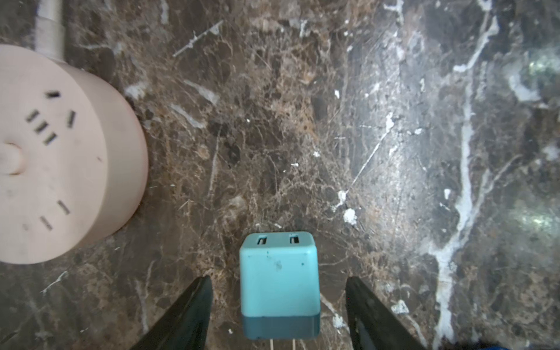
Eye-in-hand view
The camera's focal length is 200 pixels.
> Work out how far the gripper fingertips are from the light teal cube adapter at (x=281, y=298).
roughly 8mm
